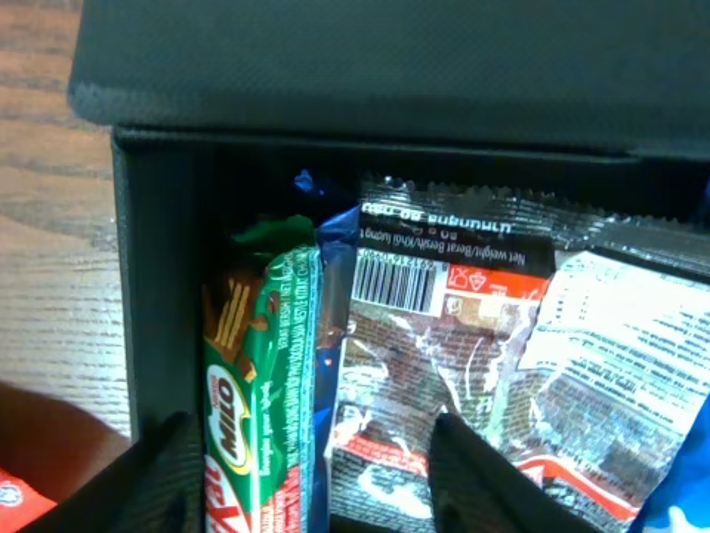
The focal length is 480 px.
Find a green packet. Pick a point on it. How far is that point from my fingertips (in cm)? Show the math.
Where the fingertips would meet: pixel (304, 437), depth ≈ 9.5 cm
Green packet: pixel (262, 298), depth ≈ 10.9 cm
Ahead = object depth - fingertip depth = 10.9 - 9.5 = 1.4 cm
Right of the fingertips ≈ -1.0 cm
Down from the fingertips ≈ -2.7 cm
Distance = √(ahead² + right² + down²) = √(1.4² + (-1.0)² + (-2.7)²) = 3.2 cm
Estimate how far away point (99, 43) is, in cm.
6.6
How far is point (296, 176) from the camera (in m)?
0.127
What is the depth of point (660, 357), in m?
0.132
